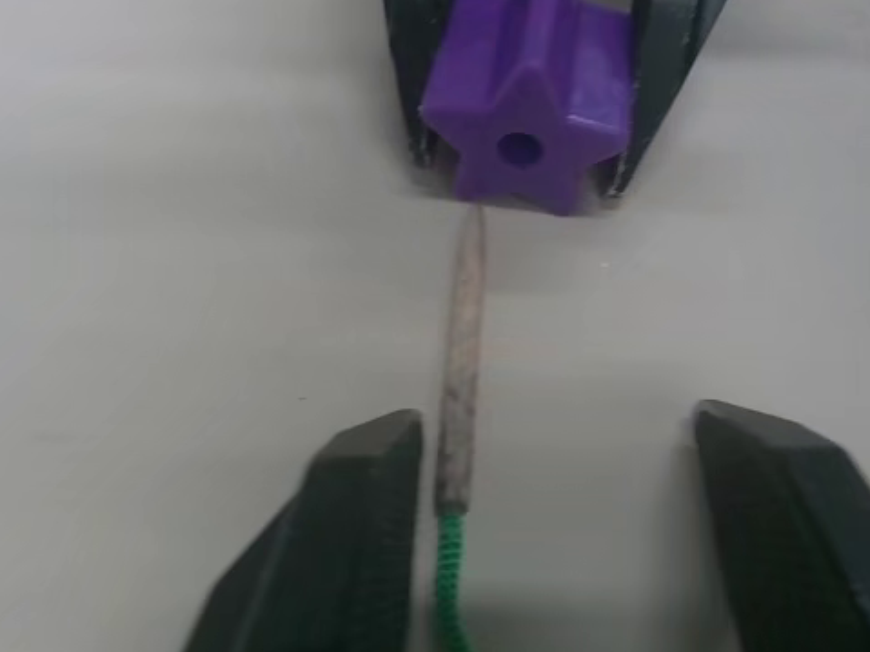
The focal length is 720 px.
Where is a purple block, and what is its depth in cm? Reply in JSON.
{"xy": [525, 93], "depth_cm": 10.0}
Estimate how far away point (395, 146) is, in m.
0.129
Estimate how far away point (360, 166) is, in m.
0.127
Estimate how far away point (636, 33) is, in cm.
10.8
